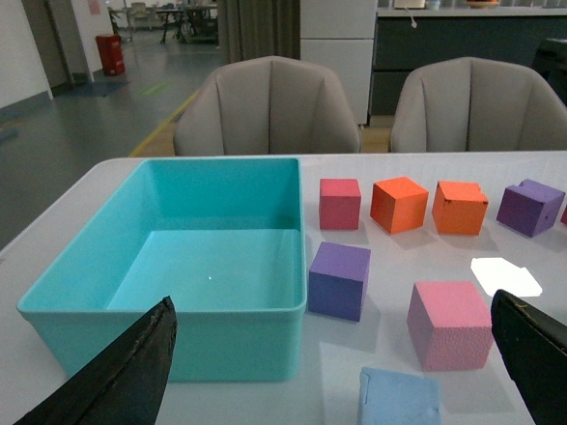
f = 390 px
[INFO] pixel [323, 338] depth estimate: 0.41m
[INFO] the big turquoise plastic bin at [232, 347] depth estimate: 0.33m
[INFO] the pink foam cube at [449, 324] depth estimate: 0.34m
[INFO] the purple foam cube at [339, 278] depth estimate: 0.40m
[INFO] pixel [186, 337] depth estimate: 0.32m
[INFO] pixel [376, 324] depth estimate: 0.42m
